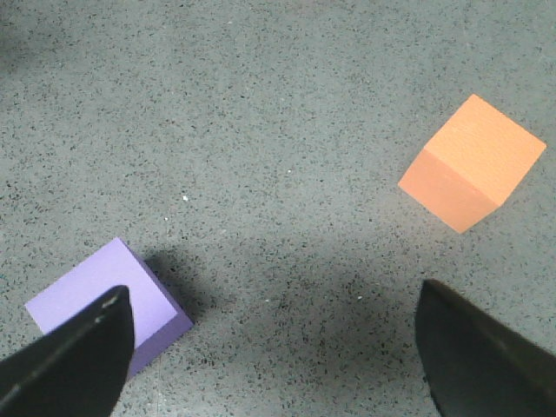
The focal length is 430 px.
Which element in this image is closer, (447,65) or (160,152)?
(160,152)

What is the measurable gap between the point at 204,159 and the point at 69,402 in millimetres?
269

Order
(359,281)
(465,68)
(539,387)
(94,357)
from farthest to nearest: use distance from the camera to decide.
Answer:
(465,68), (359,281), (94,357), (539,387)

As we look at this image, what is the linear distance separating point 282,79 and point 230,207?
12.6 cm

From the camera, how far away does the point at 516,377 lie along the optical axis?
0.074 metres

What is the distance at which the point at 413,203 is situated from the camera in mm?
334

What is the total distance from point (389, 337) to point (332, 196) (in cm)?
10.9

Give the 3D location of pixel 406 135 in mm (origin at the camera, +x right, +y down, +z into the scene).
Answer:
(109, -52, 356)

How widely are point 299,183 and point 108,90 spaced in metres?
0.179

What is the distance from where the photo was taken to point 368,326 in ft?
0.980

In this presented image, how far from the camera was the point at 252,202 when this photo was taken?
0.329 meters

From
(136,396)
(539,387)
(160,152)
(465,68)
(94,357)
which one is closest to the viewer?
(539,387)

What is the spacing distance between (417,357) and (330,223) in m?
0.109

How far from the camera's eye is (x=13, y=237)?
31.2 centimetres

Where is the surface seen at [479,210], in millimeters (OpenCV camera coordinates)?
(136, 8, 288)

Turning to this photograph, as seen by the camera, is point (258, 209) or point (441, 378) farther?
point (258, 209)

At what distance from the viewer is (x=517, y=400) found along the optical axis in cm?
7.4

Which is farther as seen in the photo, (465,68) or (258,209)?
(465,68)

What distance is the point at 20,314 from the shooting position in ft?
0.961

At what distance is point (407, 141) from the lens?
355mm

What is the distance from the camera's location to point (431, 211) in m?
0.331

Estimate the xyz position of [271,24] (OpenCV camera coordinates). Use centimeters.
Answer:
(-0.4, -16.0, 39.5)

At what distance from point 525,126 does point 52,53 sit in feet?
1.341
